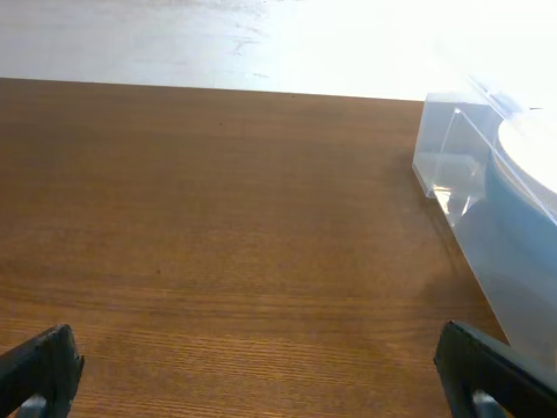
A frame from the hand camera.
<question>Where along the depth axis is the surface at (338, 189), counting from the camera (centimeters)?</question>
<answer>About 38.7 centimeters.</answer>
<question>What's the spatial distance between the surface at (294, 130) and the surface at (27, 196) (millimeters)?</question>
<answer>About 305 millimeters.</answer>
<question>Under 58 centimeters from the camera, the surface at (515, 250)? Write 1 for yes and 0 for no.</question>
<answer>1</answer>
